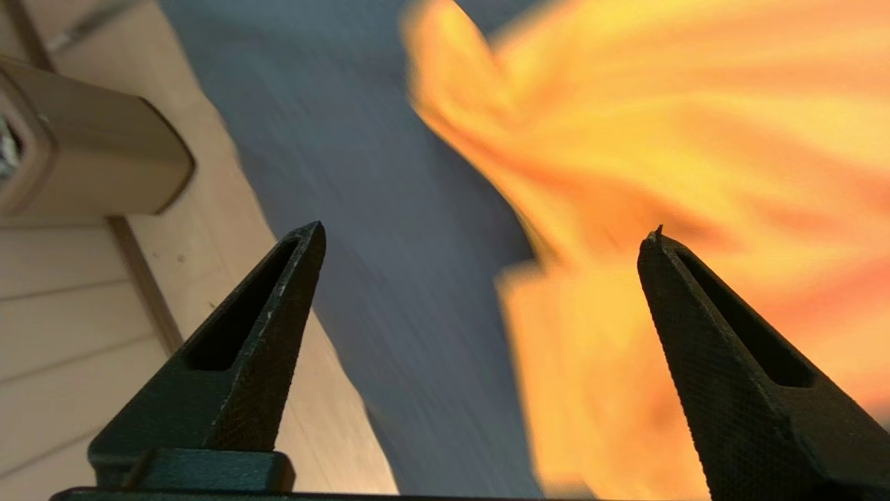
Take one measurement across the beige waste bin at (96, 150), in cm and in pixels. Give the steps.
Real size ≈ 25.0 cm
Endpoints: (96, 87), (96, 215)
Size in pixels = 215 - 87 = 128 px
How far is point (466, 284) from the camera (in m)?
0.202
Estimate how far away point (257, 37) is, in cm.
21.8
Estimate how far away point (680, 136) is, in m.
0.176
